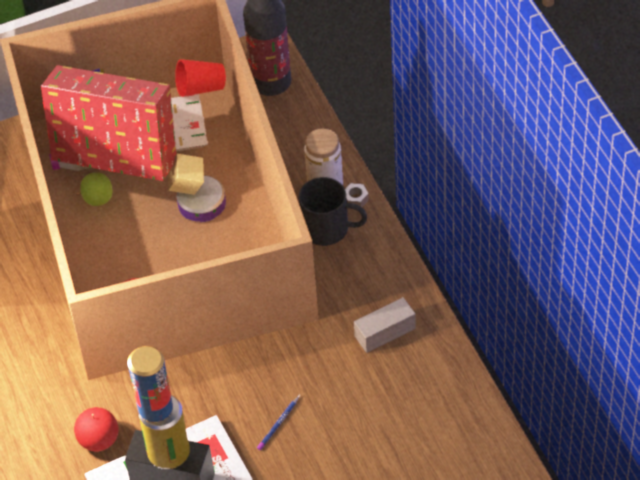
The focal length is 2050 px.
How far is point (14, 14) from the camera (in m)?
4.870
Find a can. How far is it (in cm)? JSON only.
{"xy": [150, 383], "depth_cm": 300.0}
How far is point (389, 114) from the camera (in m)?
4.667
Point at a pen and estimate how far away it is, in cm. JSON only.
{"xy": [277, 424], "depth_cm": 333.9}
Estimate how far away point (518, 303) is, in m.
3.904
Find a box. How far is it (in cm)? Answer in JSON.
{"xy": [109, 122], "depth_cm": 349.8}
